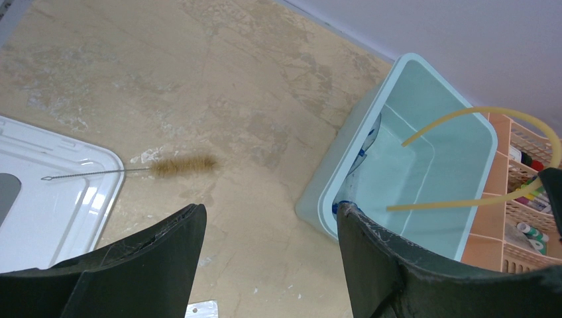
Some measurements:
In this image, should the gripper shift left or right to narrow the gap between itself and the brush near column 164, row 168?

left

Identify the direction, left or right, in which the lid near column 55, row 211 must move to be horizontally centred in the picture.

right

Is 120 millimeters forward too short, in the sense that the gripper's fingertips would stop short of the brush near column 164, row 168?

yes

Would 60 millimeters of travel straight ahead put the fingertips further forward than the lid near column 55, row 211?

no

